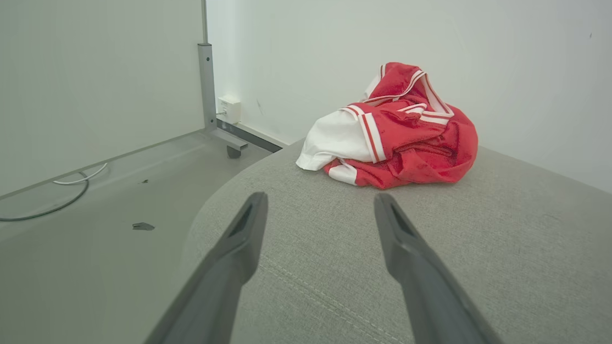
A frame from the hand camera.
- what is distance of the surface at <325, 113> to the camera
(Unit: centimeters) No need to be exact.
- about 93 cm
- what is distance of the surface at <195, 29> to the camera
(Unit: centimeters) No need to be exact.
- about 89 cm
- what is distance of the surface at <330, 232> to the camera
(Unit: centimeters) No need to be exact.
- about 28 cm
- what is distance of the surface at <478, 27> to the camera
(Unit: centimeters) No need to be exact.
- about 63 cm
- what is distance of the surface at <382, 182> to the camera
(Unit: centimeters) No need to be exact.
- about 33 cm
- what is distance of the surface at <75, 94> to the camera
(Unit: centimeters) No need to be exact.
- about 67 cm
